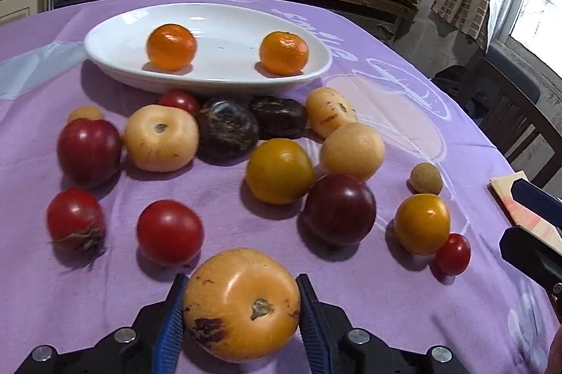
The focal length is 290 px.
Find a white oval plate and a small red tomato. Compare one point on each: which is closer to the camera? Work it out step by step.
White oval plate: at (230, 33), depth ≈ 33.0 cm
Small red tomato: at (170, 232), depth ≈ 12.0 cm
Comparison: 12.0 < 33.0
Closer to the camera: small red tomato
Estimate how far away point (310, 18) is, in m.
0.513
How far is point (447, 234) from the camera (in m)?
0.145
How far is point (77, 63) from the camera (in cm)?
25.8
